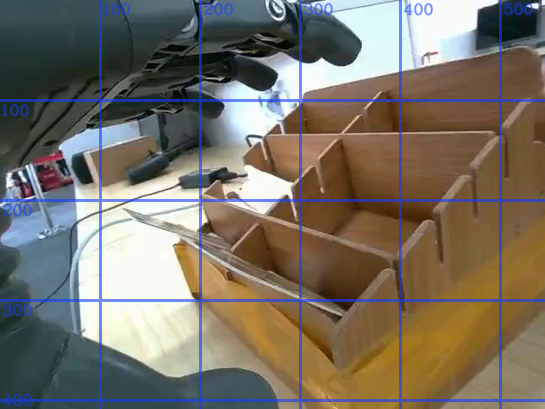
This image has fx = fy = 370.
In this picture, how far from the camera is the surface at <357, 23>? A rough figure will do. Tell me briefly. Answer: Estimated at 56 centimeters.
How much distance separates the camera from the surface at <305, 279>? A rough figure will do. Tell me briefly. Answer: It's about 20 centimeters away.
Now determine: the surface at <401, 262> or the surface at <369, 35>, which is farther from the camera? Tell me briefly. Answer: That's the surface at <369, 35>.
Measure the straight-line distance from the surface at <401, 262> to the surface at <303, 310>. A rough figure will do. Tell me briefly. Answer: It's about 4 centimeters.
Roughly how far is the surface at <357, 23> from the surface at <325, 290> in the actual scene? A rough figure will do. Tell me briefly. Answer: 50 centimeters
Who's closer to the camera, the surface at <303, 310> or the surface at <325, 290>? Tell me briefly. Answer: That's the surface at <303, 310>.
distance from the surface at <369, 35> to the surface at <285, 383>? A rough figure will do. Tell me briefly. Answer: Close to 54 centimeters.
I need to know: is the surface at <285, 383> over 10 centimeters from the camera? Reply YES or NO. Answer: YES.
